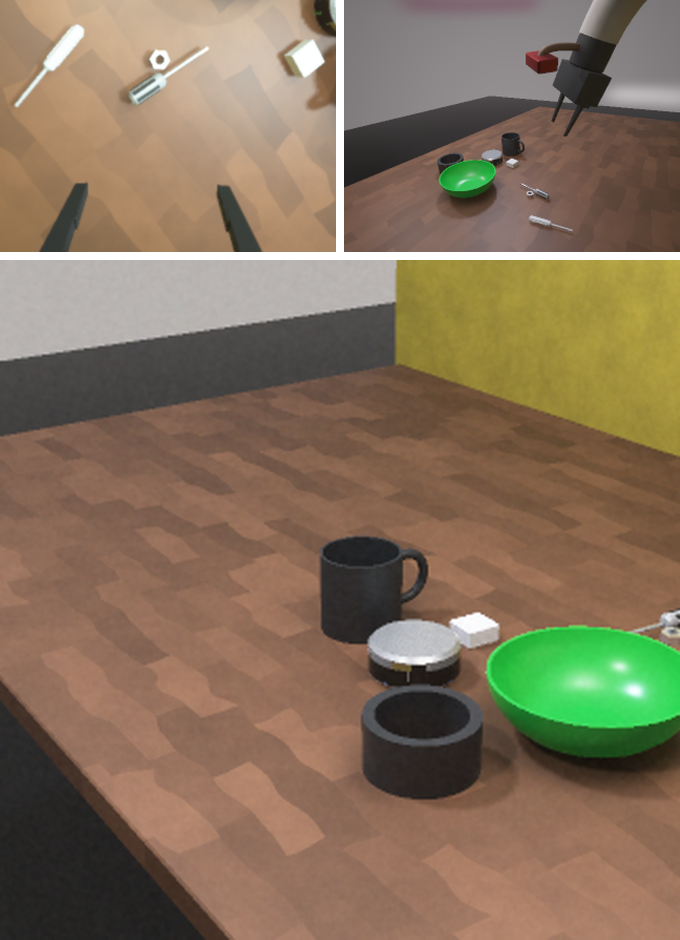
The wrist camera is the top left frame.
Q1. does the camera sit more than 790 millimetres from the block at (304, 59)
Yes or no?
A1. No.

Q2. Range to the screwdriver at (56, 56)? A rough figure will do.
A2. About 329 millimetres.

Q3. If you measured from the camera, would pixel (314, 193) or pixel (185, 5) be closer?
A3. Pixel (185, 5).

